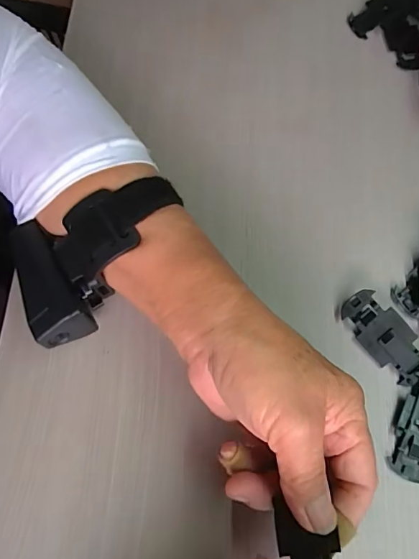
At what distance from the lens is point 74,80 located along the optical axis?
0.819ft

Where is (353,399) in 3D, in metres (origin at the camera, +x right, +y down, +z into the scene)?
(0.071, 0.058, 0.200)

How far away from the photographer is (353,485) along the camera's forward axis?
19.9cm

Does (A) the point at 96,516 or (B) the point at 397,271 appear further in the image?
(B) the point at 397,271

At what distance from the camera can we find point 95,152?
0.763 ft

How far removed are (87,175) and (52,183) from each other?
0.062 ft

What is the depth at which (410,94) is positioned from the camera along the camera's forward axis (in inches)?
12.68

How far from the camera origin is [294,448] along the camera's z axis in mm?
183

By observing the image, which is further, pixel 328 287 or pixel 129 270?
pixel 328 287

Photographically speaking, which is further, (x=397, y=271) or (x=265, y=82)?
(x=265, y=82)

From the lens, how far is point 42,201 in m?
0.245

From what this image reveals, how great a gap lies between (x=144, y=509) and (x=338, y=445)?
12.1cm

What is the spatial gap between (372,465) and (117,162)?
0.663 feet

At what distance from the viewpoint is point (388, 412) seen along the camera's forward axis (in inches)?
9.98

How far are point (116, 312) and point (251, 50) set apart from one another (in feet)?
0.764

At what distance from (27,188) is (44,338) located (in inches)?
3.24

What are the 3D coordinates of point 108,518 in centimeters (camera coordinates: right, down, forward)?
(-5.4, 13.4, 25.0)

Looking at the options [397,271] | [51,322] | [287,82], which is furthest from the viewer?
[287,82]

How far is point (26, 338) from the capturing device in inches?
10.57

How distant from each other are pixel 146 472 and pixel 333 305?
6.04 inches

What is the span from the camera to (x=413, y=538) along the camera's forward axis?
23.2 centimetres

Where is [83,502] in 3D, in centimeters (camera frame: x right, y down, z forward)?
(-6.9, 12.5, 25.2)

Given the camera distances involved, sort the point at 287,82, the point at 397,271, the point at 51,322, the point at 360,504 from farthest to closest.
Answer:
the point at 287,82, the point at 397,271, the point at 51,322, the point at 360,504
